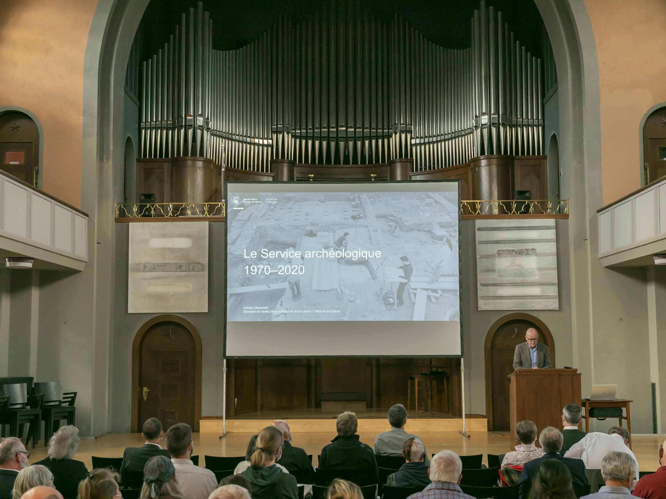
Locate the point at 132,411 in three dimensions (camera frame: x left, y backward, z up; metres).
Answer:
(3.41, -12.31, -2.76)

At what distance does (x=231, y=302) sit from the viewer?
11605 mm

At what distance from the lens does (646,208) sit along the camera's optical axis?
33.6 feet

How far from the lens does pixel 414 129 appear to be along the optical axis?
14700 millimetres

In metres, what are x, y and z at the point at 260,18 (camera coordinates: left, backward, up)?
(1.57, -15.75, 5.03)

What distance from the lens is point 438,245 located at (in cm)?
1163

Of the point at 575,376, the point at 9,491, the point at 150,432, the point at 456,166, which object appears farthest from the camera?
the point at 456,166

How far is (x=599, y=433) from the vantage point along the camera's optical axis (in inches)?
227

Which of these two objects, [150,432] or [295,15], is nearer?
[150,432]

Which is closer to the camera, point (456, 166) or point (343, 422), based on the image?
point (343, 422)

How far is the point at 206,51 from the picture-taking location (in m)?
14.5

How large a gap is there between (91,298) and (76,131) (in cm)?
280

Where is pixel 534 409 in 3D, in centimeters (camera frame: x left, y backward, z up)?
(-246, -881, -195)

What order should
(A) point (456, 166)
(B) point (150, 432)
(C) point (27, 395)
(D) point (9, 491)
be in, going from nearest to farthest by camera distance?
(D) point (9, 491) < (B) point (150, 432) < (C) point (27, 395) < (A) point (456, 166)

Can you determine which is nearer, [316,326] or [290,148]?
[316,326]

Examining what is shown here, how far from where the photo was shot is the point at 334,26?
15.2 meters

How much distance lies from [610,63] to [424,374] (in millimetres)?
6217

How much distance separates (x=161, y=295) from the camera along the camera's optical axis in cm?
1236

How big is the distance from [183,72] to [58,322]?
548cm

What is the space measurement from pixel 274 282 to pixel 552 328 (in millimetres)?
4751

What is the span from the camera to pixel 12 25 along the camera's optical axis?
40.4 ft

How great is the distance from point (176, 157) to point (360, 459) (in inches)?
382

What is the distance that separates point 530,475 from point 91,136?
31.8 ft
